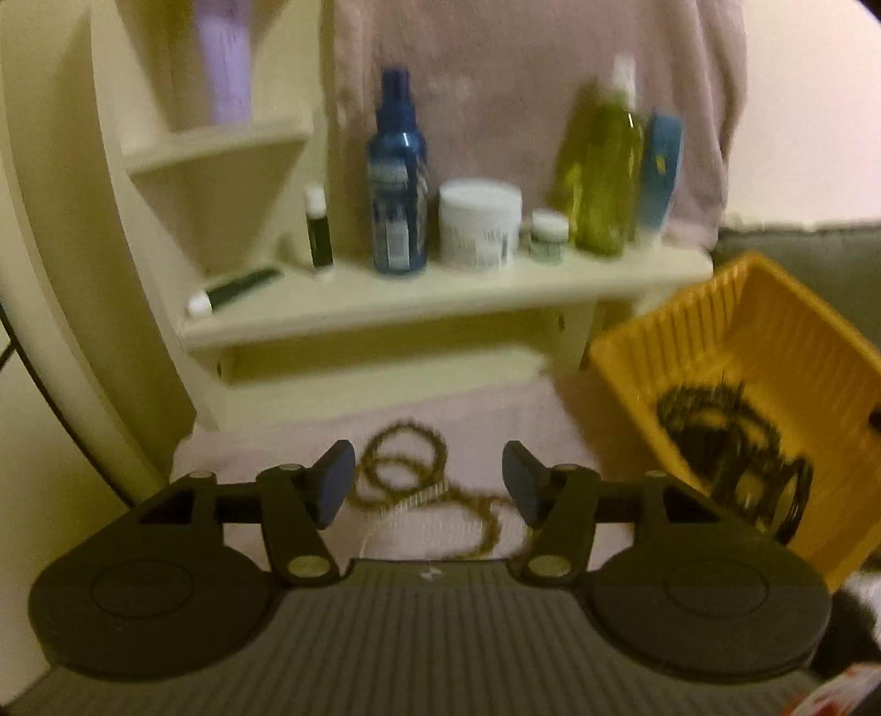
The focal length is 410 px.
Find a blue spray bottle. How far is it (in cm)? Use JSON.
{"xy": [396, 150], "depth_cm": 24.5}
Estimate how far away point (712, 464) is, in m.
0.232
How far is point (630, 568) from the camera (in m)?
0.055
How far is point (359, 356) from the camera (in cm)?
38.7
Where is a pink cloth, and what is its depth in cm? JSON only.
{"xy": [502, 73], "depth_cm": 26.0}
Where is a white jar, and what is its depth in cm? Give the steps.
Position in the image: (482, 212)
Endpoints: (440, 224), (520, 224)
Size in the image = 520 - 440 = 80 px
Real size ~ 5.8 cm
Depth = focal length * real size / size in the image = 410 * 5.8 / 80 = 29.7 cm
